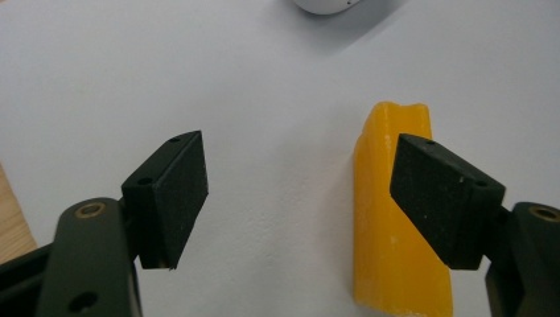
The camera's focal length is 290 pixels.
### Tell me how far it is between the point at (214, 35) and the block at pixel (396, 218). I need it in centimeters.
22.9 centimeters

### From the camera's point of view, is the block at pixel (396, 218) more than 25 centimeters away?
no

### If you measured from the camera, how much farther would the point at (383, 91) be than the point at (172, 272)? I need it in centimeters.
5.4 centimeters

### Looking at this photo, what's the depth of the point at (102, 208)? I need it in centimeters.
7.2 centimeters

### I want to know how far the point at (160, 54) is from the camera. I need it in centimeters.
25.9 centimeters

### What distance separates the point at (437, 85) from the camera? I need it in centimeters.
24.3 centimeters

